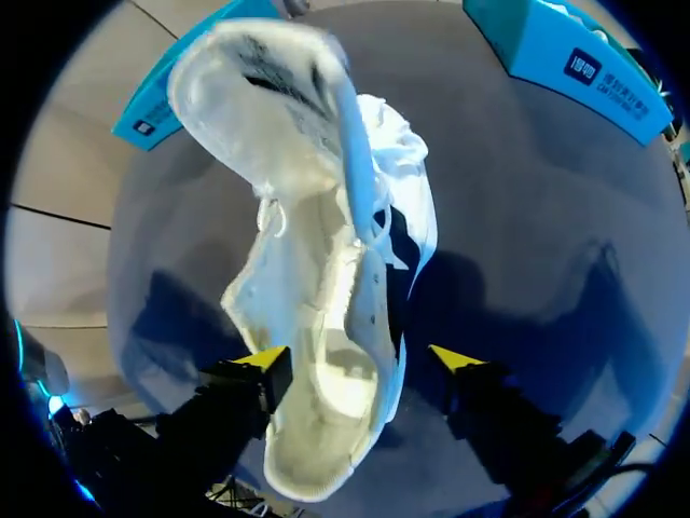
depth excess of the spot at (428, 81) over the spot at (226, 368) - 4.8 in
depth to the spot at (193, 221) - 9.8 in
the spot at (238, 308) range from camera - 3.4 in
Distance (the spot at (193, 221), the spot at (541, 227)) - 16.1 in
